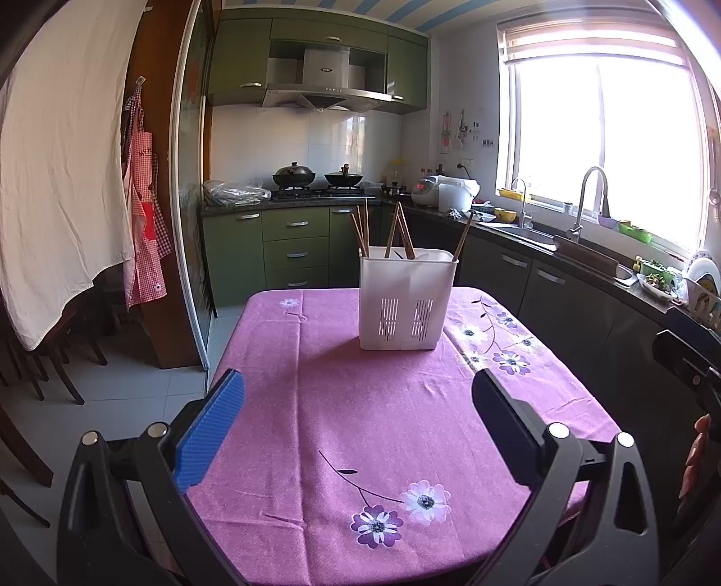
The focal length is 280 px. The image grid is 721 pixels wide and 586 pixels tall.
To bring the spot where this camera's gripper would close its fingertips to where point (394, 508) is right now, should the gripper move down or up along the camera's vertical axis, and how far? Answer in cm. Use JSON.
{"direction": "down", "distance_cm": 17.2}

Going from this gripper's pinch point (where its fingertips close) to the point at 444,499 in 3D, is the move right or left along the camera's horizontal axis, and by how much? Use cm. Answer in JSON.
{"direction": "right", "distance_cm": 8.9}

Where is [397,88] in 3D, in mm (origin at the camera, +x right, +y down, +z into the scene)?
(325, -1685, 1774)

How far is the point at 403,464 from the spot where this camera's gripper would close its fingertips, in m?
0.20

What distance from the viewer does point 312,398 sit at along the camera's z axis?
1.140 ft

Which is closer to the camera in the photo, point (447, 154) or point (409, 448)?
point (409, 448)

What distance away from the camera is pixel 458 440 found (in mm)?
286

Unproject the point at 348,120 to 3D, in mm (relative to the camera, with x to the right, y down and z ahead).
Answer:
(-85, -1570, 2133)

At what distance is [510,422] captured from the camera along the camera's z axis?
2.99 inches

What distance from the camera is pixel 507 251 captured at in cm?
102.5

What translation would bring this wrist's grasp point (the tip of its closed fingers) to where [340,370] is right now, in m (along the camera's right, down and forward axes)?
(-0.025, 0.077, 0.274)

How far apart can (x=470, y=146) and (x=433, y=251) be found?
1795 millimetres

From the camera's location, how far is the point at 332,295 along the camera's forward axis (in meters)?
0.64

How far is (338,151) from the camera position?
222.1 cm

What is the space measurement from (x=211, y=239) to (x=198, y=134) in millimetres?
755

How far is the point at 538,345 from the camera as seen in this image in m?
0.46

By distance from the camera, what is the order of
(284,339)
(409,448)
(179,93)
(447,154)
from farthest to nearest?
(447,154), (179,93), (284,339), (409,448)

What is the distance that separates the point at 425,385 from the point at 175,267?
3.964 ft

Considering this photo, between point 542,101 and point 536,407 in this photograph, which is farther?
point 542,101

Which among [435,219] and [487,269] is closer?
[487,269]

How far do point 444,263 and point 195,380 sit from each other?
1442mm

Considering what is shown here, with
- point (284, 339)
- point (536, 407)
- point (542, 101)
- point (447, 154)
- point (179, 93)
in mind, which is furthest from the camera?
point (447, 154)

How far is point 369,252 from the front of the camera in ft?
1.39

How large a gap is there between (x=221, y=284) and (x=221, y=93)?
1.40 metres

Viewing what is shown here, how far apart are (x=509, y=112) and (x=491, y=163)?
43.7 cm

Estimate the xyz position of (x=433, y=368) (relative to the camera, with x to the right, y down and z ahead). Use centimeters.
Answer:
(11.8, 11.4, 41.3)

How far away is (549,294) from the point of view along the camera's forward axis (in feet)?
2.82
